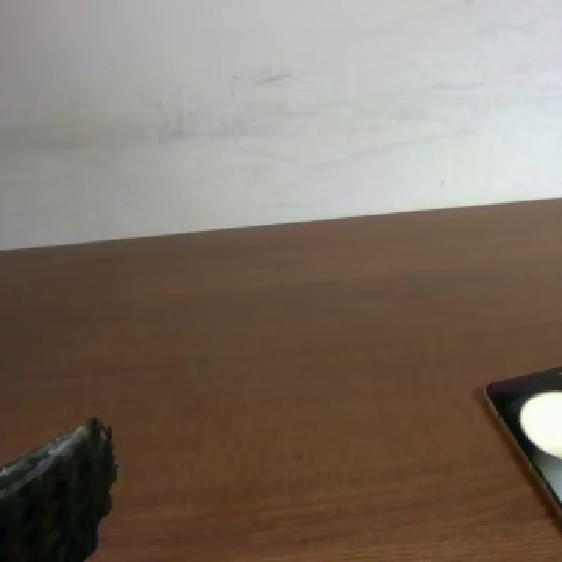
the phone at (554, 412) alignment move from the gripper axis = 0.13 meters right, 0.14 meters down
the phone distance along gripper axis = 0.18 meters
